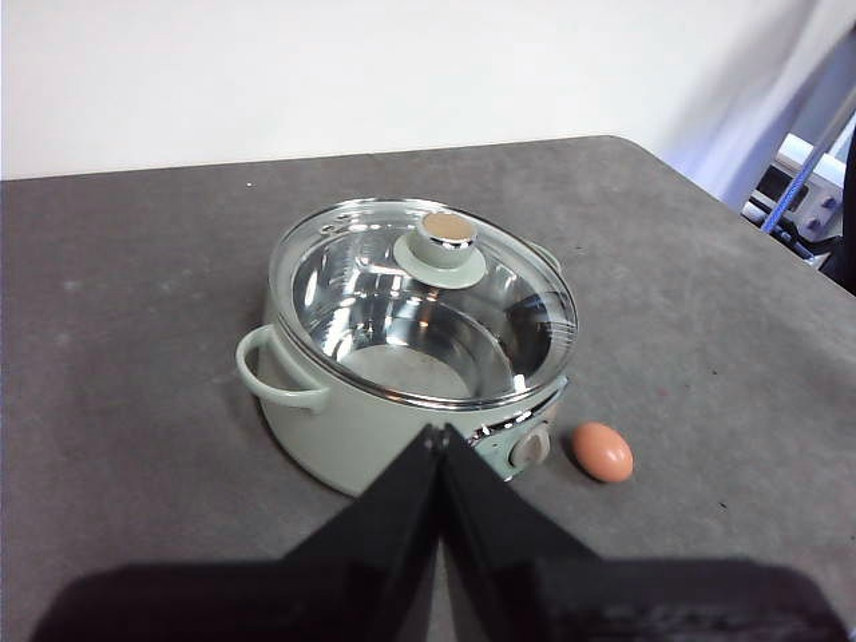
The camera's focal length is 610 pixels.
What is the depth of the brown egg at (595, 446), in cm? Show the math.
Physical size: about 5.7 cm
Endpoints: (577, 428), (626, 477)
Size in pixels = sqrt((626 - 577)^2 + (477 - 428)^2) = 69 px
Distance from the camera = focal length * physical size / size in pixels = 610 * 5.7 / 69 = 50.4 cm
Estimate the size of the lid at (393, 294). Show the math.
Physical size: about 23.3 cm
Endpoints: (273, 254), (568, 352)
Size in pixels = sqrt((568 - 273)^2 + (352 - 254)^2) = 311 px
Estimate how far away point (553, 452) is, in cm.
54.9
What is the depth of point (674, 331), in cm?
73.1
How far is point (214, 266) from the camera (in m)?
0.637
